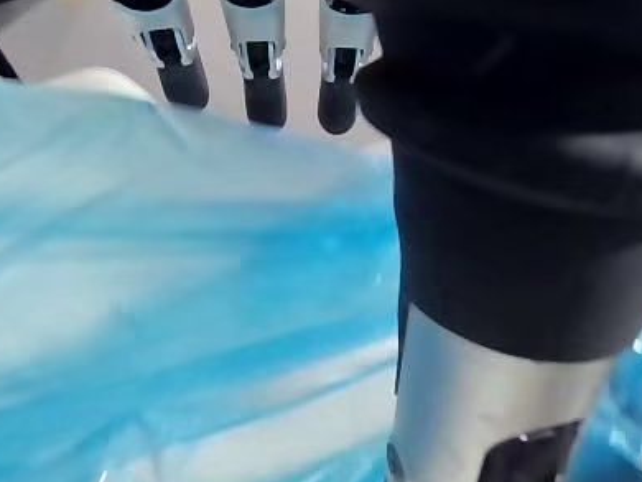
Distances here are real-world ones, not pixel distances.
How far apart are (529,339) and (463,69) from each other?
33 millimetres

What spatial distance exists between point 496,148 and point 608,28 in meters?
0.014

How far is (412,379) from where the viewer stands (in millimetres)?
74

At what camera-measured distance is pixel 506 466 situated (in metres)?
0.072

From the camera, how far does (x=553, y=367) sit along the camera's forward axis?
0.200 feet

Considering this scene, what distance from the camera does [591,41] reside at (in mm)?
42

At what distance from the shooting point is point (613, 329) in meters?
0.059

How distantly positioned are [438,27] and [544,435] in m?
0.055

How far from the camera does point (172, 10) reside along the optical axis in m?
0.148

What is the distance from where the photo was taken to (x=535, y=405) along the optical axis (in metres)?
0.065

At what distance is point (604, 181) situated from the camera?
45 mm

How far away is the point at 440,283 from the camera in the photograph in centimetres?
6.2

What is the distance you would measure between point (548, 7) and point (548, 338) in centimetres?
3.7

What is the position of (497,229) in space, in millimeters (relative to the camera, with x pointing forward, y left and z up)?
(54, -20, 1)

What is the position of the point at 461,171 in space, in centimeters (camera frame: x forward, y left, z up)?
(5.2, -1.5, 0.7)

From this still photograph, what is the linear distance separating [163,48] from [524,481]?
15.4 centimetres

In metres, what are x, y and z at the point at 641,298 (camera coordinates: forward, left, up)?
(0.059, -0.039, -0.007)

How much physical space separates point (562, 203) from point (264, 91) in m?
0.147
